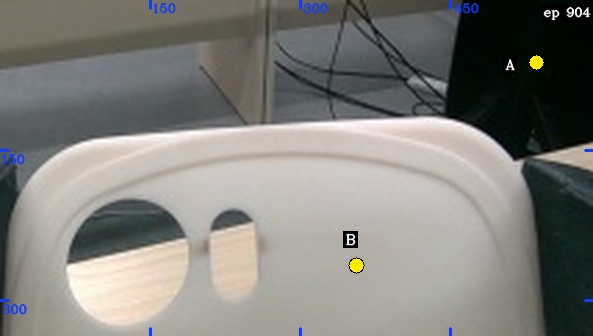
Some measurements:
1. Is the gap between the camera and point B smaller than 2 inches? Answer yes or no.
no
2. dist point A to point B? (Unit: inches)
About 56.6 inches apart.
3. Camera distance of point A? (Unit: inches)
I'd estimate 55.5 inches.
